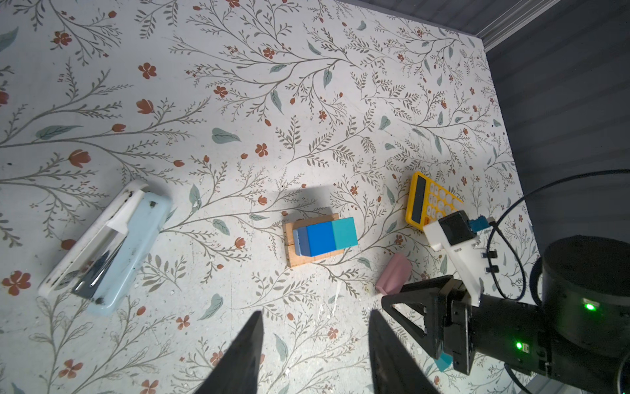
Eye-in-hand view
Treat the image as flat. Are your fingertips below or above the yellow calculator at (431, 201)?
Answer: Below.
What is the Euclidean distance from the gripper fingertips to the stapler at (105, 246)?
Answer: Roughly 20.1cm.
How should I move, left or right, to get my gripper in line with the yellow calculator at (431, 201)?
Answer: Right.
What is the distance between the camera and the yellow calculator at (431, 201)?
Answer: Roughly 37.0cm.
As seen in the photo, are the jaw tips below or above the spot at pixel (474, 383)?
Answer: Above.
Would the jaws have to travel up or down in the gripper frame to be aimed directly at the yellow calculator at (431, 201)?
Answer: Down.
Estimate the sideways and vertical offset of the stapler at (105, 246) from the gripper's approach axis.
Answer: 17.6cm to the left / 3.1cm down.
